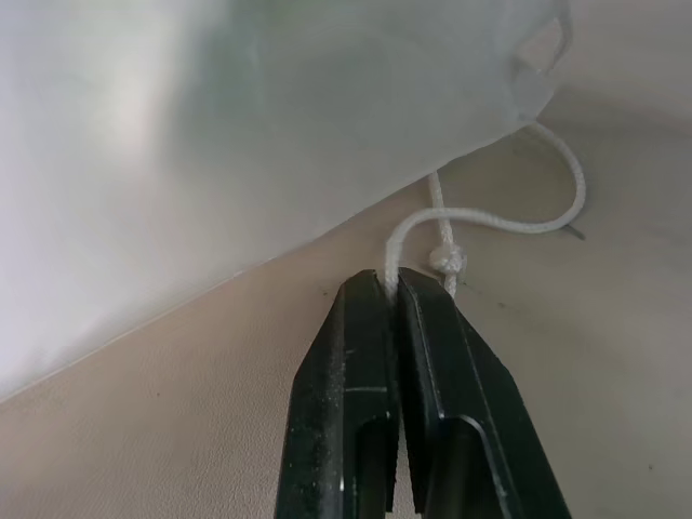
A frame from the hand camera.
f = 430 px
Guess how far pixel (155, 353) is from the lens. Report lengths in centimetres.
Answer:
10.1 cm
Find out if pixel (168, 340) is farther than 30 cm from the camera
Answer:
no
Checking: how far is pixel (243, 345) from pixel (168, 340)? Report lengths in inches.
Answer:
0.8 in
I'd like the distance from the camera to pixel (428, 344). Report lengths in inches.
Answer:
2.6 in
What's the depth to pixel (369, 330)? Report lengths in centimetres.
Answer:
7.1 cm
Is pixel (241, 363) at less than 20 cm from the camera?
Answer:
yes
